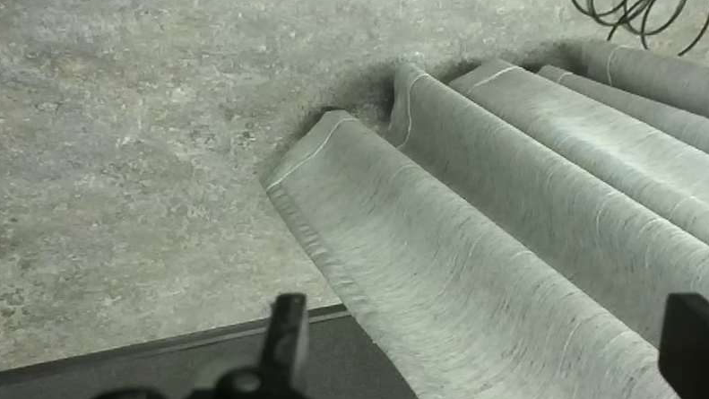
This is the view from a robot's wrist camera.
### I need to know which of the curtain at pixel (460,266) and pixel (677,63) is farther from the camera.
pixel (677,63)

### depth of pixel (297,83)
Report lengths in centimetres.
147.9

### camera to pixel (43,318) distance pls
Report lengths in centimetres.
154.6

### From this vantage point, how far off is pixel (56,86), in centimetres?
134.6

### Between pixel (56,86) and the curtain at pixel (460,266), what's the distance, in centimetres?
99.9

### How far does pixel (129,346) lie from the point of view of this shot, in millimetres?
1635

